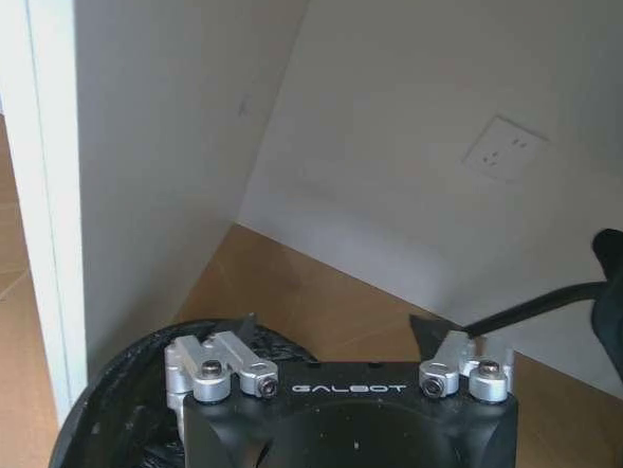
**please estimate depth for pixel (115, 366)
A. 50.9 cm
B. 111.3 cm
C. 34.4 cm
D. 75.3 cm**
C.

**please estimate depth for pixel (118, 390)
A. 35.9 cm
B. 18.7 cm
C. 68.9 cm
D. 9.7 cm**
A.

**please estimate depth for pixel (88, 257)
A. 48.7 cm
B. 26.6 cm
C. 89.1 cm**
B.

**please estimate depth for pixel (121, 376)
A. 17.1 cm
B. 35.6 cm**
B.

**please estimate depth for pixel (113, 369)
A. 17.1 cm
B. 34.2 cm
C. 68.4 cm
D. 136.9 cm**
B.

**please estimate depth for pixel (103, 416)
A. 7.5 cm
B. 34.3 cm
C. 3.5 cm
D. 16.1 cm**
B.

